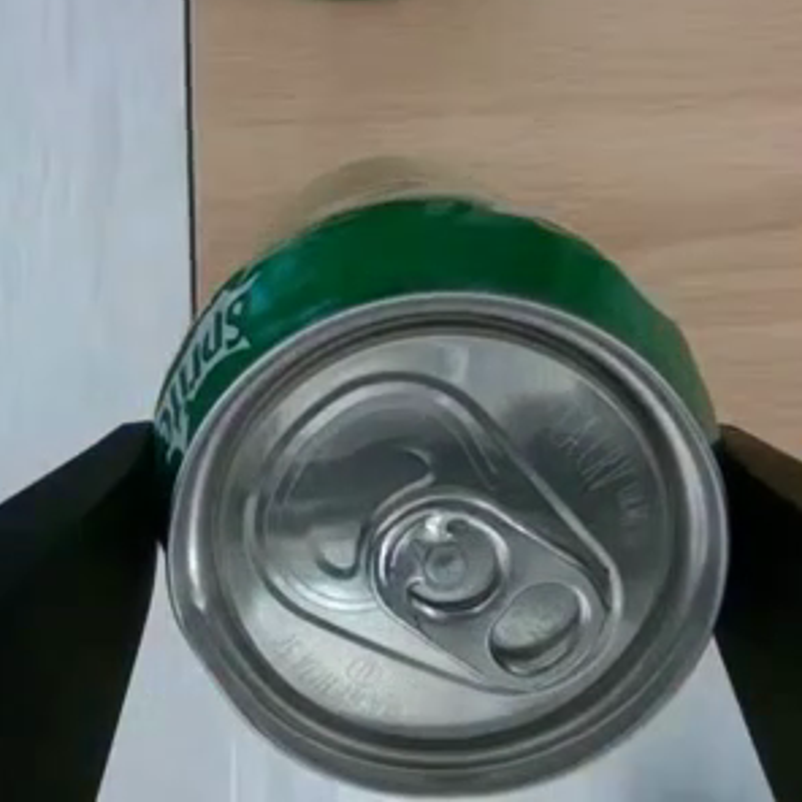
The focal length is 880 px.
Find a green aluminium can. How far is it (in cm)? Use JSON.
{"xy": [437, 478], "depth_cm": 8.8}
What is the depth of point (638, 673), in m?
0.088
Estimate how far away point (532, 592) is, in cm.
8.8
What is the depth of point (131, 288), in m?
0.286
